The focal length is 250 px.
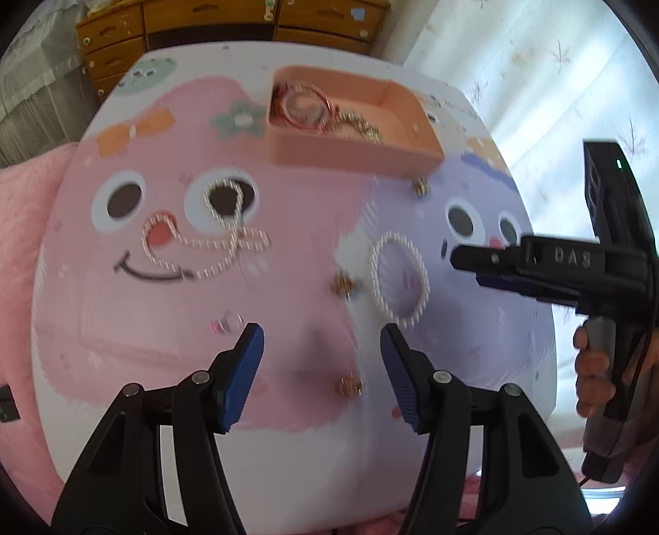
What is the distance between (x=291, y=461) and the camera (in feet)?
0.484

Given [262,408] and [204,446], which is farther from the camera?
[262,408]

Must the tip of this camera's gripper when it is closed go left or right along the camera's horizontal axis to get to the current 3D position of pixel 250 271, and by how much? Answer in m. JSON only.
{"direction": "left", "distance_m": 0.057}

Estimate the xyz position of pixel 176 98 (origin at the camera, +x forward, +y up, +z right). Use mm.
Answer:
(234, 205, -188)

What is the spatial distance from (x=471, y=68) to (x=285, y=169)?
1.705 feet

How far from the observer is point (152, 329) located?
0.514 feet

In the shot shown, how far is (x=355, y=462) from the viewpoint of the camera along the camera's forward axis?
0.156m

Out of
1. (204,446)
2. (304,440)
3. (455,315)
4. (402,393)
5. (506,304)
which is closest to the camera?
(204,446)

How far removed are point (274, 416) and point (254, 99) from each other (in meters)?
0.328

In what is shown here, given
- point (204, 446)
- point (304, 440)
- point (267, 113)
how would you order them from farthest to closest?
point (267, 113) > point (304, 440) > point (204, 446)

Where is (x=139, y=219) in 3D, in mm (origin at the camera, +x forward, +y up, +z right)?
(180, 35, -164)

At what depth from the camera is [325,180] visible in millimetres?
235

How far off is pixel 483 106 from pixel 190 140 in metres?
0.525

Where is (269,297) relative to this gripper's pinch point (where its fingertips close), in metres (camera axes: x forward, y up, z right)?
(0.057, 0.005, -0.040)

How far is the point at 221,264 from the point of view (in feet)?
0.613

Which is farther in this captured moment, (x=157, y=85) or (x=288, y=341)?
(x=157, y=85)

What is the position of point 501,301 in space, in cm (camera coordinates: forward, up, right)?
(24.1, -5.1, 20.9)

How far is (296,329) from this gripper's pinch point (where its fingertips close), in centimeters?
6.0

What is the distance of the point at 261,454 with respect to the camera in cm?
14.5

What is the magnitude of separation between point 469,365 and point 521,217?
26.0cm

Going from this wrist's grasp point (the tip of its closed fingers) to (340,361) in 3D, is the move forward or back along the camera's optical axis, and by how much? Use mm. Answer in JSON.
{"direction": "forward", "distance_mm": 53}

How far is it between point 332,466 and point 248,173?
0.265m

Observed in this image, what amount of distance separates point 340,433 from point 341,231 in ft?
0.555

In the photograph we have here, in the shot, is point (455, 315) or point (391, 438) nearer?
point (391, 438)

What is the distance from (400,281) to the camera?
0.713 feet

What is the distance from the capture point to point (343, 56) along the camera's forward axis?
342 mm

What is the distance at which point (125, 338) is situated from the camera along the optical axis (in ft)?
0.485
